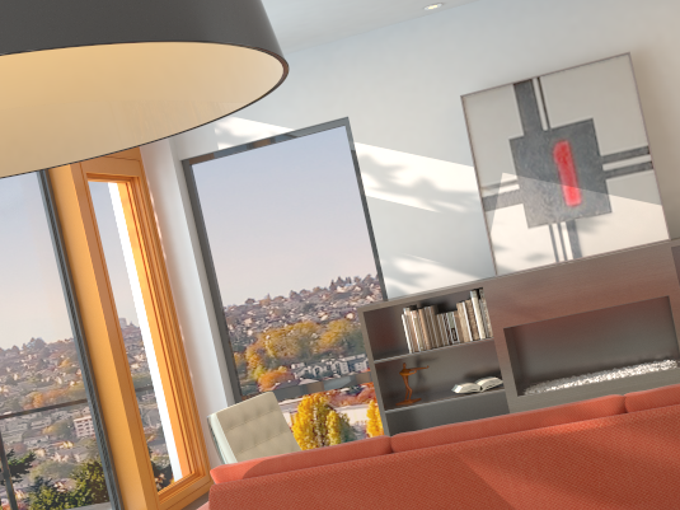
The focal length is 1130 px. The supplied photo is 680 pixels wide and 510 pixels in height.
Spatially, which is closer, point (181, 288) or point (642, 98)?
point (642, 98)

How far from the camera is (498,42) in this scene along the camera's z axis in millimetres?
8320

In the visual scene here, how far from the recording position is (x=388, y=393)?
8.14 meters

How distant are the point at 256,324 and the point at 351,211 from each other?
1180 mm

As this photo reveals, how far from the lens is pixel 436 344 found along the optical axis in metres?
7.93

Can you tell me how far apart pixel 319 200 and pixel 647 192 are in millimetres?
2450

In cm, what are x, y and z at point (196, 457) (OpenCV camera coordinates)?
(-112, 157, 866)

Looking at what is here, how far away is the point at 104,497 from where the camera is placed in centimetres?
742

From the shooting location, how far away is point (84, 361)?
7556 mm

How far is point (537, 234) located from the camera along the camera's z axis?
797 centimetres

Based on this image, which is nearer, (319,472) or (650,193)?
(319,472)

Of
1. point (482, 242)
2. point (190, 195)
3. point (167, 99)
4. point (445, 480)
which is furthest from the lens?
point (190, 195)

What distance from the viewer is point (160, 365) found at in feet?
28.0

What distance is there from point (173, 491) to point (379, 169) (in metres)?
2.85

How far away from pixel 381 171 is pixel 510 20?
142 centimetres

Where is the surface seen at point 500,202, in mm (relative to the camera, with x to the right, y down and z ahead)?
(1136, -367, 8076)

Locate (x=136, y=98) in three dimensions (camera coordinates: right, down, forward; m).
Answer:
(-0.23, -0.18, 1.28)

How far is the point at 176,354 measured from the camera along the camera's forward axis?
8.68 meters

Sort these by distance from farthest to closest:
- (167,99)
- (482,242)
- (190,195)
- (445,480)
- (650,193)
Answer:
(190,195) → (482,242) → (650,193) → (445,480) → (167,99)

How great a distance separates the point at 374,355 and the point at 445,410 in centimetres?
79

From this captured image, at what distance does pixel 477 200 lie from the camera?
8.40 m

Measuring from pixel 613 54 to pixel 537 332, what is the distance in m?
2.09

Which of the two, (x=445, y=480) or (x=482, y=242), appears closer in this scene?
(x=445, y=480)
